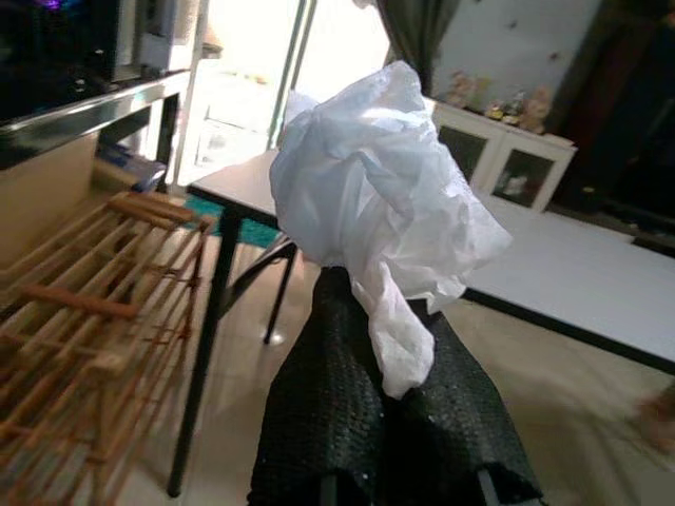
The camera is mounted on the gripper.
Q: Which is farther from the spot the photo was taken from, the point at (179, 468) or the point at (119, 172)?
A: point at (119, 172)
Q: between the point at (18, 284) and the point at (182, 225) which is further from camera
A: point at (182, 225)
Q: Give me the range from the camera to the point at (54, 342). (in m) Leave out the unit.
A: 0.593
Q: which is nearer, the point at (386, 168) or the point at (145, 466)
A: point at (386, 168)
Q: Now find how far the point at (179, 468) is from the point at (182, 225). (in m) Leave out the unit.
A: 0.497
